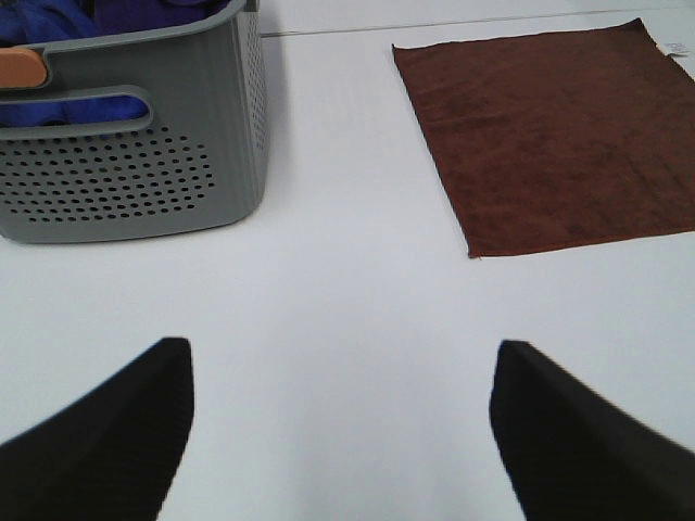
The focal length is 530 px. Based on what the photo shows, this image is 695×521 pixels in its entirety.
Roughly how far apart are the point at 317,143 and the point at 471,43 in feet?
0.850

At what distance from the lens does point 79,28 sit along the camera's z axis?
0.468 metres

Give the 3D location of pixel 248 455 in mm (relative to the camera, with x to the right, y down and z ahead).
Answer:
(-64, 143, 352)

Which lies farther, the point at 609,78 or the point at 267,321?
the point at 609,78

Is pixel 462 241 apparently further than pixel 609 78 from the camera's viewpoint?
No

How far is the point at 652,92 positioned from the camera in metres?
0.602

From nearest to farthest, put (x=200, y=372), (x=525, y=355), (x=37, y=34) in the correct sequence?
(x=525, y=355) → (x=200, y=372) → (x=37, y=34)

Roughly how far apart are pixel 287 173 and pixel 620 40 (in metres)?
0.461

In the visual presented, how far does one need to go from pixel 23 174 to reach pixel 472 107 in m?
0.428

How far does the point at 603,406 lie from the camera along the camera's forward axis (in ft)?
0.297

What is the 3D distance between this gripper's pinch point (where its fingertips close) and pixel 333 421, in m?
0.263

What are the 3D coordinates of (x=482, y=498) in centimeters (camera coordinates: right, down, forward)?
(8.5, 16.3, 33.6)

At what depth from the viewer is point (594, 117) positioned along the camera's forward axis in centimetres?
57.4

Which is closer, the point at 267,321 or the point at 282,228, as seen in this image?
the point at 267,321

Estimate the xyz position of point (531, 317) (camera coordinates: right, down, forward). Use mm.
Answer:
(145, 63, 419)

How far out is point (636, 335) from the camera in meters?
0.410

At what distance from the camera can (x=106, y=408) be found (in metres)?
0.085

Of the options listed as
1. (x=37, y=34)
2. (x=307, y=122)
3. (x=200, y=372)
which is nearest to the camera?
(x=200, y=372)

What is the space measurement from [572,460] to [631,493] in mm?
17

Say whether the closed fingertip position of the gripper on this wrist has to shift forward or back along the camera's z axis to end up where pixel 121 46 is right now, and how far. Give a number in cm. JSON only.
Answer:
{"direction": "forward", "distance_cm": 18.9}

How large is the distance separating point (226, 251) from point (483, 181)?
0.250 meters

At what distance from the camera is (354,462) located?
1.146ft

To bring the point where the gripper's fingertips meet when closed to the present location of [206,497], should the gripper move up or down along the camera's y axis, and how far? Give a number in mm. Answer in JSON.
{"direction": "down", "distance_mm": 130}

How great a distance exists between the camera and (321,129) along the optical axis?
563 mm

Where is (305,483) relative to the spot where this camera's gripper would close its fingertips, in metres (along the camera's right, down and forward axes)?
(-0.025, 0.124, 0.221)

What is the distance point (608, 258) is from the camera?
0.457 metres

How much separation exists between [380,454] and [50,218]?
1.001ft
